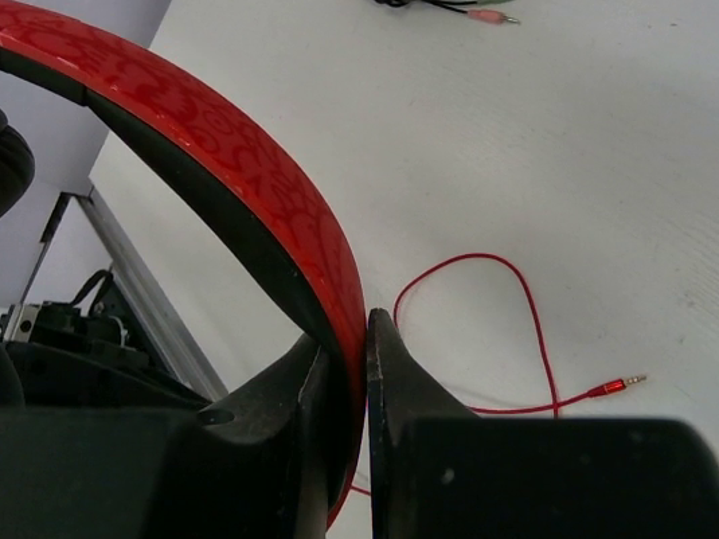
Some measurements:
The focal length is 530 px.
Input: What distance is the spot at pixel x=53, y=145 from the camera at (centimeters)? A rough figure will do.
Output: 82 cm, roughly.
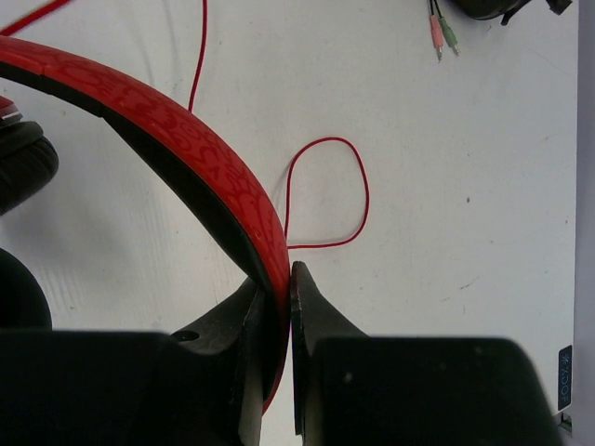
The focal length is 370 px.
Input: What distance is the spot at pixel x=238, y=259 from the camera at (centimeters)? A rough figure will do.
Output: 11 cm, roughly.
